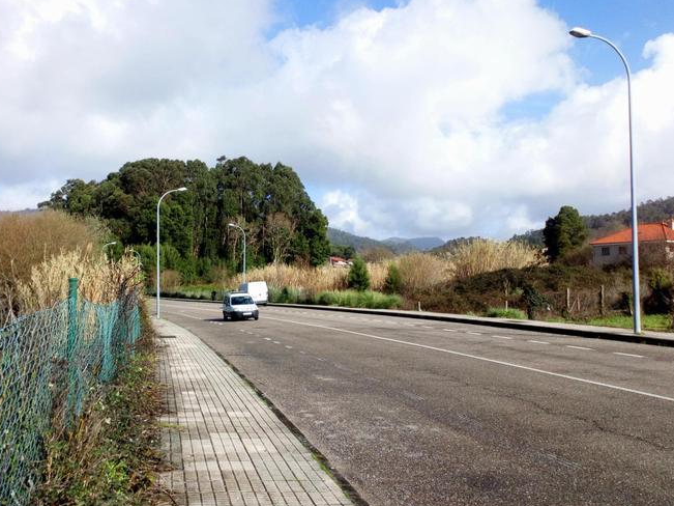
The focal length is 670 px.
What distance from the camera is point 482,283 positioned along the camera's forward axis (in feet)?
136

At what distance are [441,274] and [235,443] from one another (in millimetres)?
39185

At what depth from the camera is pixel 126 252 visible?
18544mm

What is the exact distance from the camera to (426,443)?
25.1ft

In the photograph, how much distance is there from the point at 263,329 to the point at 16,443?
23661mm

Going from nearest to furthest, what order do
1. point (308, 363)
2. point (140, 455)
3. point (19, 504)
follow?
point (19, 504) < point (140, 455) < point (308, 363)

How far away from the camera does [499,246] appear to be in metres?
46.5

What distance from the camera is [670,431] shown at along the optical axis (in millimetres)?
8178

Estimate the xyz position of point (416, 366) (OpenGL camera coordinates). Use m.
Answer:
(1.72, -2.46, -14.58)

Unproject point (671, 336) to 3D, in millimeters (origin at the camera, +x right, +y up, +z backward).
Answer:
(9687, -2424, -20050)

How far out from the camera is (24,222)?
1933cm

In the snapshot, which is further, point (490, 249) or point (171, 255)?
point (171, 255)

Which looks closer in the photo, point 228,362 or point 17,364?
point 17,364

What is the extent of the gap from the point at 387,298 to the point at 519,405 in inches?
1280

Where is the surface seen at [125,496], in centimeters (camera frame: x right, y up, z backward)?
(-151, -173, -466)

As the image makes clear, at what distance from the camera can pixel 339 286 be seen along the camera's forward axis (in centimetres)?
5238

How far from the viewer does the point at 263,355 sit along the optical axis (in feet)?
57.4

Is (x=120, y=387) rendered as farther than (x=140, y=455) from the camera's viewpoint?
Yes

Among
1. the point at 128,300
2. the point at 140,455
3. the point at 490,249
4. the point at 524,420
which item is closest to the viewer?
the point at 140,455

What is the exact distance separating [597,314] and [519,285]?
397 inches

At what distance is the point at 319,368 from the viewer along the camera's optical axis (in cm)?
1448

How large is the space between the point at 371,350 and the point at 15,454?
563 inches

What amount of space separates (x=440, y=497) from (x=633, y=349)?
14.0 m
